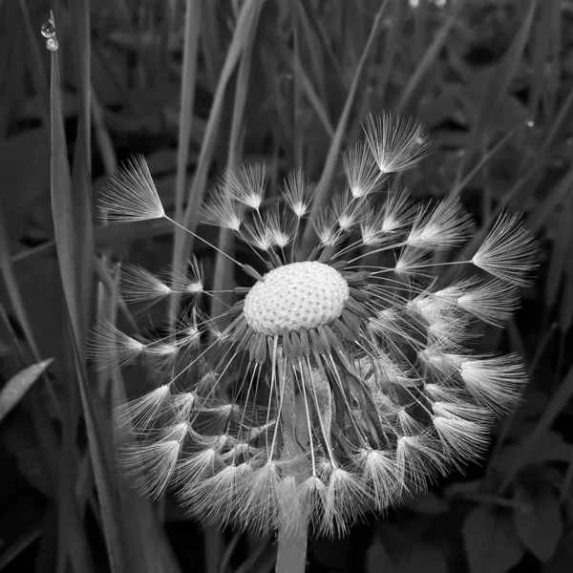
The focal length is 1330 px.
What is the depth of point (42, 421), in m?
0.143
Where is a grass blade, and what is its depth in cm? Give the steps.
Position in the image: (77, 320)
Endpoints: (54, 53), (116, 568)
Size in pixels = √((116 − 54)² + (568 − 53)²) = 519 px
True size ≈ 5.2 cm
Distance = focal length × true size / size in pixels = 1330 × 5.2 / 519 = 13.3 cm
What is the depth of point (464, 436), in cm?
12.5
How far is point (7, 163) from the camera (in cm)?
16.6
